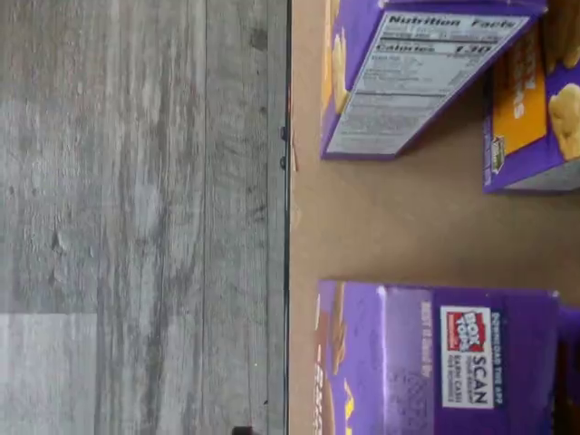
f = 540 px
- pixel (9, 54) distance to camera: 412 mm
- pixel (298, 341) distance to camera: 336 mm
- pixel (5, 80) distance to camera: 410 mm
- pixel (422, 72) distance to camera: 195 mm
